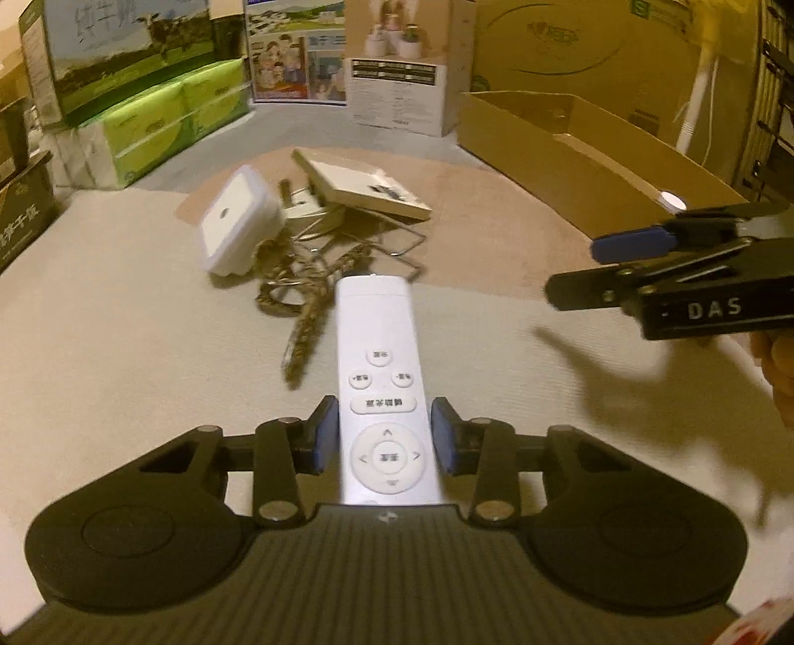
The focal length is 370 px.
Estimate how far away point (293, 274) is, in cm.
21.7
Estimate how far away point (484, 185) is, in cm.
32.3
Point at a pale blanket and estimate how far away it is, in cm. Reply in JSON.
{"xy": [124, 323], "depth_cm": 20.2}
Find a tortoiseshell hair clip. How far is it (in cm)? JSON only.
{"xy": [303, 318], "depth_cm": 18.9}
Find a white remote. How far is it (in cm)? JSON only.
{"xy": [381, 392], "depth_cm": 14.7}
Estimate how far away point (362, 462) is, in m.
0.127
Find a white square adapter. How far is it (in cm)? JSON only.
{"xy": [233, 228], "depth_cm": 20.5}
